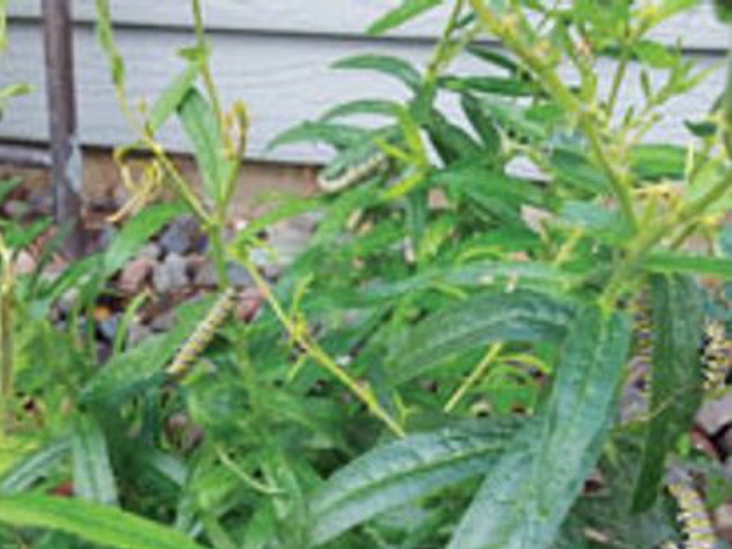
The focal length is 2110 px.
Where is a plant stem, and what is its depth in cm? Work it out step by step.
Pixel: (319, 352)
Edges: (239, 258), (399, 438)
Size in pixels = sqrt((399 - 239)^2 + (438 - 258)^2) = 241 px
Physical size: about 7.0 cm
Depth = focal length * physical size / size in pixels = 2110 * 7.0 / 241 = 61.3 cm
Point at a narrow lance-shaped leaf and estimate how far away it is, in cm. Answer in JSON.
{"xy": [509, 541], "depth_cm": 56.2}
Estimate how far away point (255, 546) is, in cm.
65.3
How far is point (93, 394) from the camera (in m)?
0.663
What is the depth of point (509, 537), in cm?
56.3
